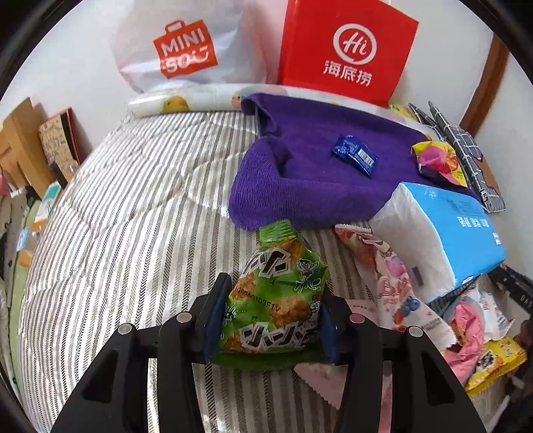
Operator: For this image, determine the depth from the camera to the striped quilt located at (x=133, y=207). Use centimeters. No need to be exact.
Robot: About 15 centimeters
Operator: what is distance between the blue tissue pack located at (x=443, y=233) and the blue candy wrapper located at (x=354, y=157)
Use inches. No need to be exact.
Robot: About 5 inches
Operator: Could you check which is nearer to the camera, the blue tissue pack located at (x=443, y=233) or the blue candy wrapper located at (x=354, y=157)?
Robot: The blue tissue pack
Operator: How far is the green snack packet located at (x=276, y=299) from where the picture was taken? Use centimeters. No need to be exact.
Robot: About 9 centimeters
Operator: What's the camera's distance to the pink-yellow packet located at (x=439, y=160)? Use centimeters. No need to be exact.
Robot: About 20 centimeters
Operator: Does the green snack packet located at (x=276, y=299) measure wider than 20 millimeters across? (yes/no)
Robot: Yes
